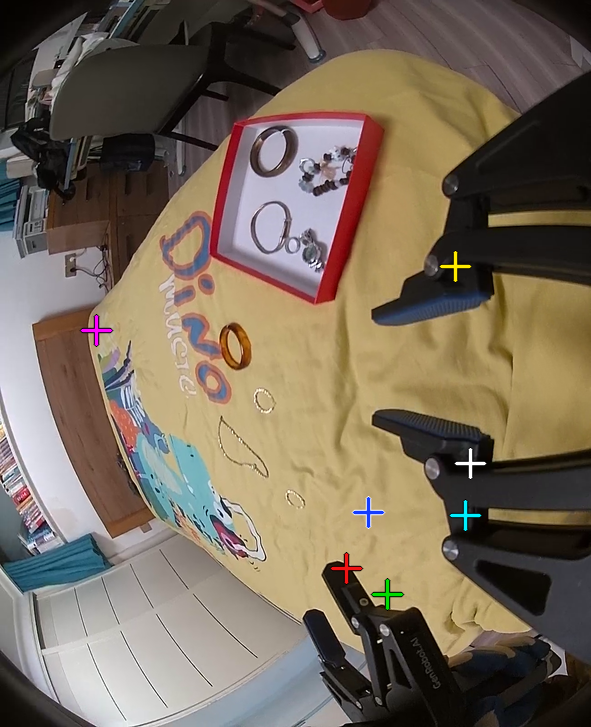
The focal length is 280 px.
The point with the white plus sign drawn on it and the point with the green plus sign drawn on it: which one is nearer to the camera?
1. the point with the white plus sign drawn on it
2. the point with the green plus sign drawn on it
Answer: 1
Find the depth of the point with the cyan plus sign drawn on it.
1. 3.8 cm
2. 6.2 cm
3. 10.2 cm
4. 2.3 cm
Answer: 2
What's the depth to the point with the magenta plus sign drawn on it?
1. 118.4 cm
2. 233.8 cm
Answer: 1
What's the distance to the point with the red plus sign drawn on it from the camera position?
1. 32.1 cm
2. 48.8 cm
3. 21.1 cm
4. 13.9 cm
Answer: 4
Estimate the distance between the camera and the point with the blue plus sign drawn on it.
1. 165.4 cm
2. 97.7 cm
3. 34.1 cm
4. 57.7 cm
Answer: 3
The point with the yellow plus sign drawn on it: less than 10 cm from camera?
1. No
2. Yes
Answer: 2
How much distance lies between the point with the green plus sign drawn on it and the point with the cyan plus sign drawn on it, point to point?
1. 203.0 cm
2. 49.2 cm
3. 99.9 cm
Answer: 2
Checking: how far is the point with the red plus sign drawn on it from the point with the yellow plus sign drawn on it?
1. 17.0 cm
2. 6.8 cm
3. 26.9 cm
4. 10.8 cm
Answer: 1
